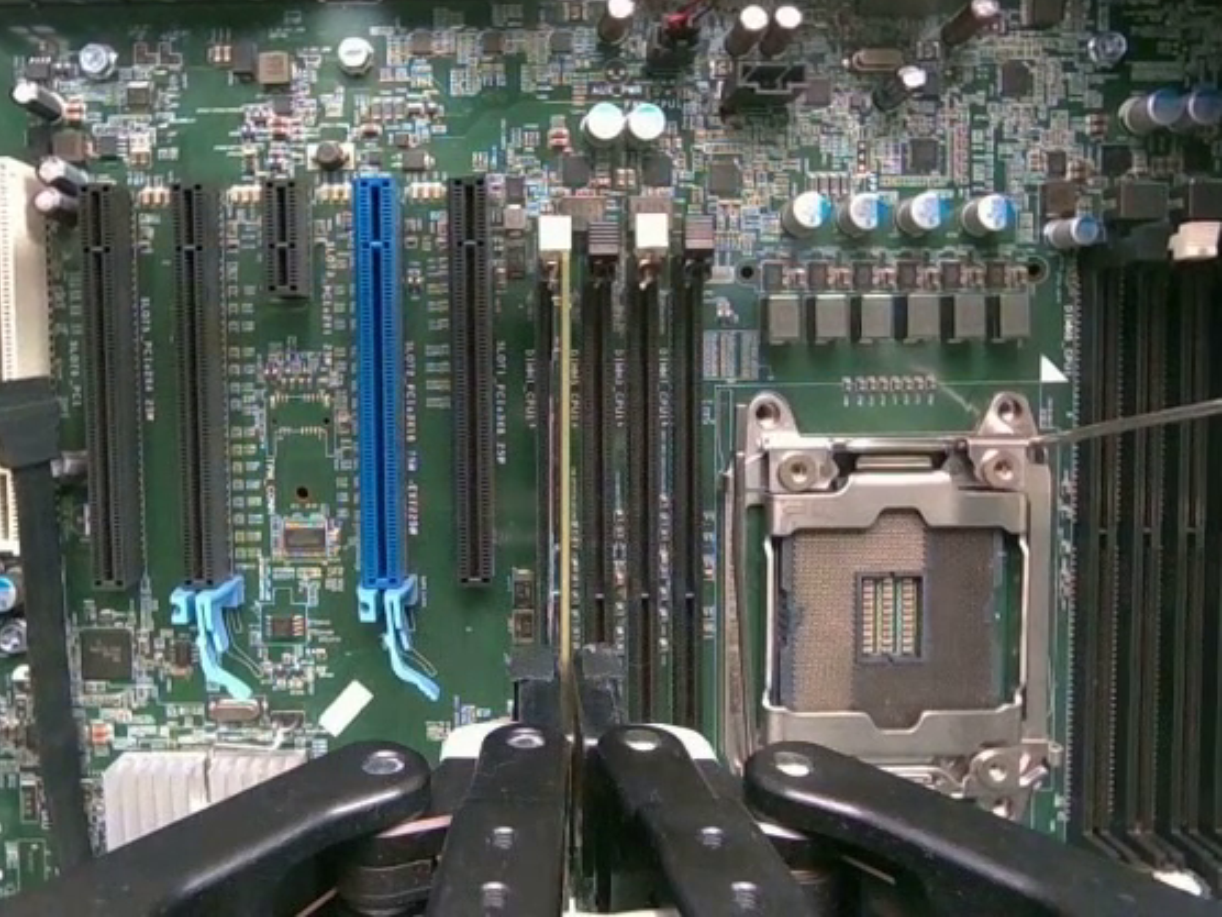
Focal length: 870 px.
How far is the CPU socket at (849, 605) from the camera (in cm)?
20.3
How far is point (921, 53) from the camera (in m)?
0.196
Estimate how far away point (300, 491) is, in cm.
20.1
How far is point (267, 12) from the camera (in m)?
0.196
